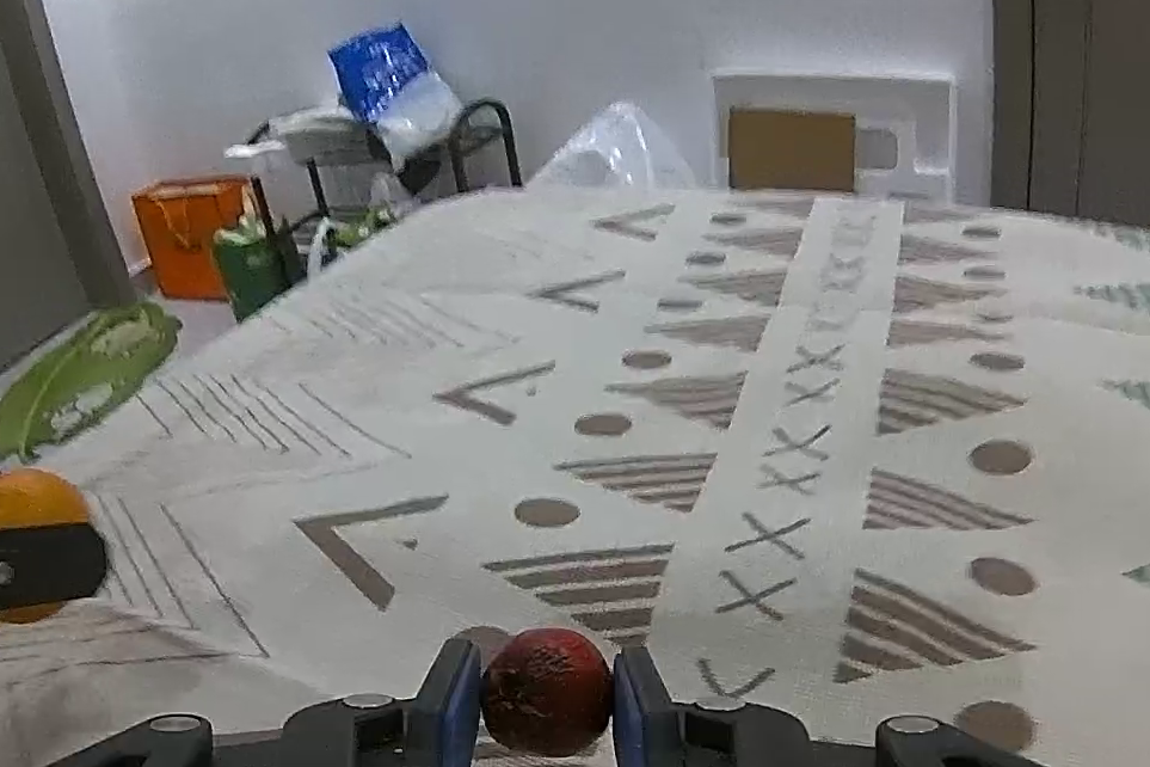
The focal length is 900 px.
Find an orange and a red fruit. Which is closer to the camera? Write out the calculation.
Orange: pixel (19, 498), depth ≈ 19.6 cm
Red fruit: pixel (549, 682), depth ≈ 12.7 cm
Compare the depths: 12.7 < 19.6
Closer to the camera: red fruit
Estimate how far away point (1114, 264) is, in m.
0.337
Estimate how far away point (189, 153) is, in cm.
230.8
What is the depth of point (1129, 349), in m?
0.277
